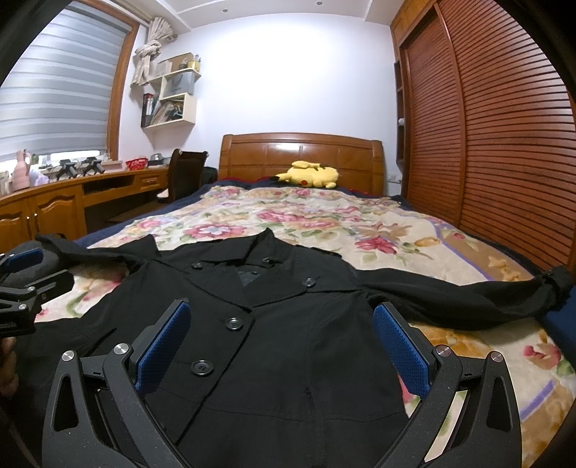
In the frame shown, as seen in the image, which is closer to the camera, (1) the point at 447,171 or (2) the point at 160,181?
(1) the point at 447,171

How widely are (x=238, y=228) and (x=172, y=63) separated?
7.523 feet

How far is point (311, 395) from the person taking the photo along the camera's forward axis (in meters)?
0.165

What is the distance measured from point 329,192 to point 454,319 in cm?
139.0

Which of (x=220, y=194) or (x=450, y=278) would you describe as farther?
(x=220, y=194)

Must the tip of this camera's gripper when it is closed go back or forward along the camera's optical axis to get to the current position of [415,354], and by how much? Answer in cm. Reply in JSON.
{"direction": "back", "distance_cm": 6.4}

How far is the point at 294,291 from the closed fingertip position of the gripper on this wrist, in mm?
245

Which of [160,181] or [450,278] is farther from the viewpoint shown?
[160,181]

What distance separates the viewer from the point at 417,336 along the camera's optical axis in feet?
0.243

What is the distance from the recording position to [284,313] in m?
0.311

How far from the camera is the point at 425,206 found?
46.89 inches

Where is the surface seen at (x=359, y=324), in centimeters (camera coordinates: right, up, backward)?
(9.8, -10.9, -25.3)

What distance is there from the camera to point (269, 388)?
0.176 meters

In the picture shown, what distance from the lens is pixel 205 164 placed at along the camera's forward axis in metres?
2.027

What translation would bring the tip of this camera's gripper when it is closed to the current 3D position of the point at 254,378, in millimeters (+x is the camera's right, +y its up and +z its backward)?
(-29, -104, -60)

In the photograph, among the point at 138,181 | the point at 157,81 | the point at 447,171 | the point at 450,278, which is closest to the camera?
the point at 450,278

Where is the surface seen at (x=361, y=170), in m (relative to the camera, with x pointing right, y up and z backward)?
(0.695, 0.587, -1.775)

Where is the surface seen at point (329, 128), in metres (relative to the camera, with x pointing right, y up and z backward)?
(0.433, 1.001, -1.806)

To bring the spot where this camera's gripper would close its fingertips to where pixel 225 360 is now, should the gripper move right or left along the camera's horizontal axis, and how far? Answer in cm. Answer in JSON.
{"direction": "left", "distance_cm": 6.3}

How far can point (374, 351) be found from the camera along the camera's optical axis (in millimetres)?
203

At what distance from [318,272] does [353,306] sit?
0.442 feet

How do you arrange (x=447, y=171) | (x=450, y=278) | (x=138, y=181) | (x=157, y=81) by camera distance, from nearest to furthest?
(x=450, y=278), (x=447, y=171), (x=138, y=181), (x=157, y=81)

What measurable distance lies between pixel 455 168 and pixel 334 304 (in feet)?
3.436

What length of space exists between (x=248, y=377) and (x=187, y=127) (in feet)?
7.778

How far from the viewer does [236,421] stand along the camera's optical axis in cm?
13.5

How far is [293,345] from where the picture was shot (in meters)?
0.237

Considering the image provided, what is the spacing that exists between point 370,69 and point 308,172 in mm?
1313
